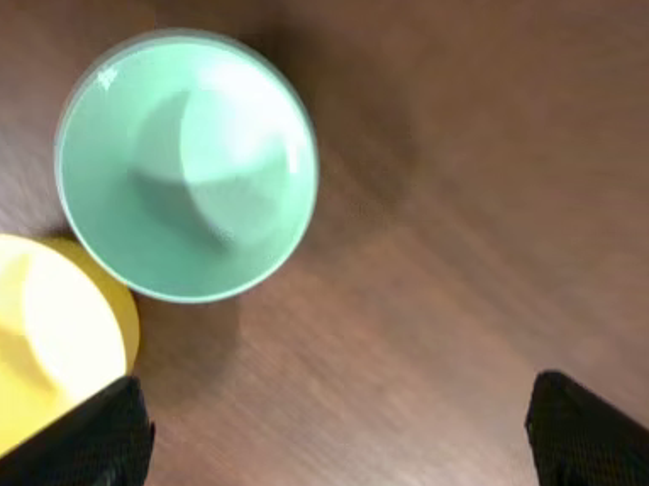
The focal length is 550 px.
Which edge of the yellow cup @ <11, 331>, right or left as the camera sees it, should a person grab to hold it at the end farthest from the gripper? Left
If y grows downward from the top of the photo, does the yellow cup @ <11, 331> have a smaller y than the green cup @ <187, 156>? No
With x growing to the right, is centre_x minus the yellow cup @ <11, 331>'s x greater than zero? Yes
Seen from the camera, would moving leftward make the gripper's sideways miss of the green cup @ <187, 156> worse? No
